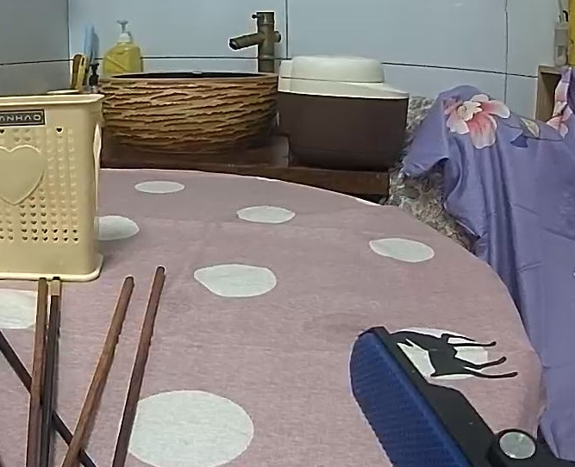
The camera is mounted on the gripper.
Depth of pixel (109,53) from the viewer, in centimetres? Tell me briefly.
The estimated depth of pixel (109,53) from the camera is 121.2 cm.
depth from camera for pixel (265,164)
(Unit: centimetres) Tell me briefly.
Pixel (265,164) is at a depth of 91.4 cm.
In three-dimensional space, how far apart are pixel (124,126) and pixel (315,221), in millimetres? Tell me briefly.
A string stretched from pixel (124,126) to pixel (315,221) would measure 507 mm.
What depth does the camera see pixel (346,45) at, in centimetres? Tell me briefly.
Pixel (346,45) is at a depth of 126.7 cm.
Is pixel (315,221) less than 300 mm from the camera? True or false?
false
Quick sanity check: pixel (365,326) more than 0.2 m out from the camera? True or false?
true
